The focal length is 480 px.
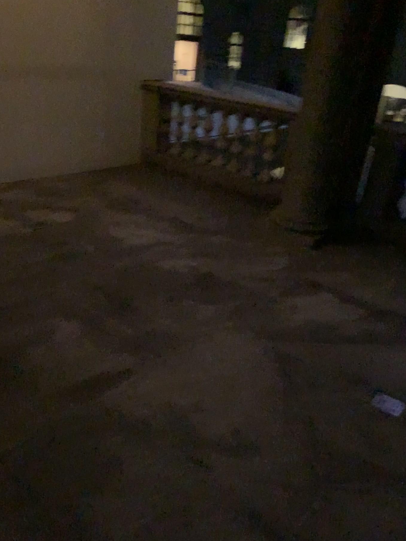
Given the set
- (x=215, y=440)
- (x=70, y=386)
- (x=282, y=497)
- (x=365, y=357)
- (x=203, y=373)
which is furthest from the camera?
(x=365, y=357)

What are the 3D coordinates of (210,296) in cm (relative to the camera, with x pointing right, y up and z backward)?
(5, -17, -314)

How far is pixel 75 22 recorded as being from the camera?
4.81 m

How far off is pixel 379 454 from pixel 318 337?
887 millimetres

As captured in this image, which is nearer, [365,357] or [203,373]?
[203,373]

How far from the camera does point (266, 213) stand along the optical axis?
4746mm

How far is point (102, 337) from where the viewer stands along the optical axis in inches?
101

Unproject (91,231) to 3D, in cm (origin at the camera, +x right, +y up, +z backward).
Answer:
(-91, 32, -391)

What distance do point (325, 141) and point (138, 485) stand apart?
308 centimetres

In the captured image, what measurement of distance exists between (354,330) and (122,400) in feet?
4.99

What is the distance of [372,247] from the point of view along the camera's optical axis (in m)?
4.26

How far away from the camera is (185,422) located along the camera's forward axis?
6.83ft

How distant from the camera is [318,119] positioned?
3.89 metres

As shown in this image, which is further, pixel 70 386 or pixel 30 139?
pixel 30 139

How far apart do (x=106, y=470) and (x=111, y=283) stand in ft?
4.97

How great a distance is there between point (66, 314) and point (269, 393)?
1.23m

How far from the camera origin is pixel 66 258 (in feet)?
11.2

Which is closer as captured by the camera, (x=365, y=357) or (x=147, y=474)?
(x=147, y=474)

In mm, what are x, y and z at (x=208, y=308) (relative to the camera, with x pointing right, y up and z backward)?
(33, -237, -2998)

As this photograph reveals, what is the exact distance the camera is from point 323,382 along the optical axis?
244 centimetres

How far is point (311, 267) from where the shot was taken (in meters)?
3.72

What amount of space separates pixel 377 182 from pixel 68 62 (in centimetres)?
331

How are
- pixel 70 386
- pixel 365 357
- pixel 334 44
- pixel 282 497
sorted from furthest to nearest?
pixel 334 44 → pixel 365 357 → pixel 70 386 → pixel 282 497
